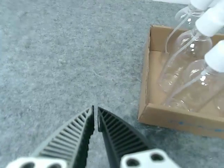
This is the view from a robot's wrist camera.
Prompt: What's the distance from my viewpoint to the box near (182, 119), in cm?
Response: 17.4 cm

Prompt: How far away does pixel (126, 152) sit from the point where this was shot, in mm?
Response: 83 mm

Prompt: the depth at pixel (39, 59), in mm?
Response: 262 mm

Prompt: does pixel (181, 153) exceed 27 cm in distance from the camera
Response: No

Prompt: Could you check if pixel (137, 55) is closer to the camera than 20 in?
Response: Yes

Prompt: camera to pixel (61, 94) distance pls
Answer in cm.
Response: 23.1 cm

